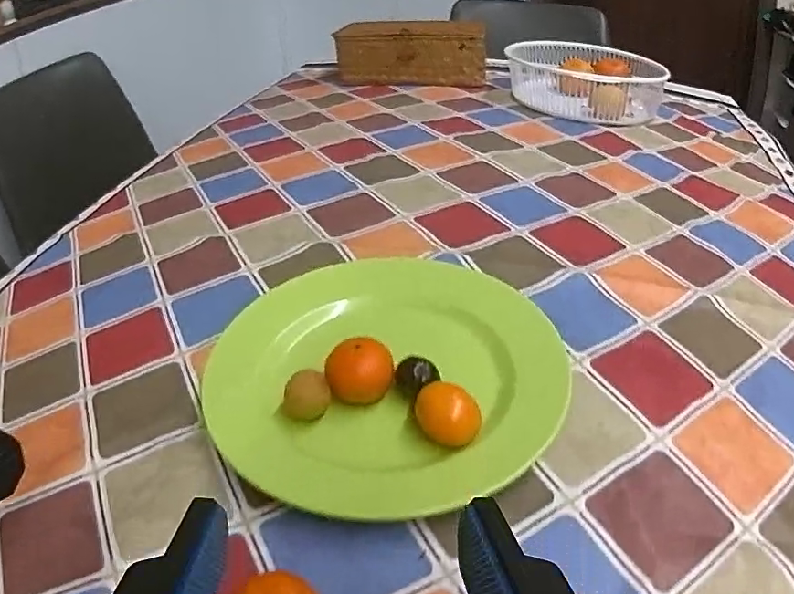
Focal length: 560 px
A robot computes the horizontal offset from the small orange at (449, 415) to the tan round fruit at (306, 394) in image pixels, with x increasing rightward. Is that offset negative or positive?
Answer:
Negative
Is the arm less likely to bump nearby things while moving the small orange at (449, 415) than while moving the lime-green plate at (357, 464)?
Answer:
Yes
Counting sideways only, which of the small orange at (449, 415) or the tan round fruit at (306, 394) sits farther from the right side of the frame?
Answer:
The tan round fruit
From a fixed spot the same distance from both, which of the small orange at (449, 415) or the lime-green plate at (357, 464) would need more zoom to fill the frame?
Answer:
The small orange
